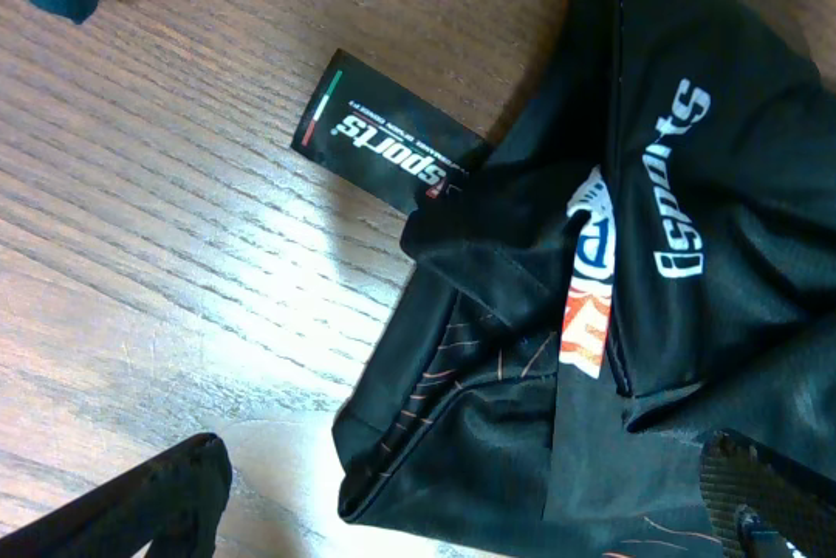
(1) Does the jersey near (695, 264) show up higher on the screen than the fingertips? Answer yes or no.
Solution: yes
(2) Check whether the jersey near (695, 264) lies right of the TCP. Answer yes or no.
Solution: yes
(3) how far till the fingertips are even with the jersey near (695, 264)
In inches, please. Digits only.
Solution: 2.4
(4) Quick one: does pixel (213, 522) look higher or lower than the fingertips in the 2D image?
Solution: lower
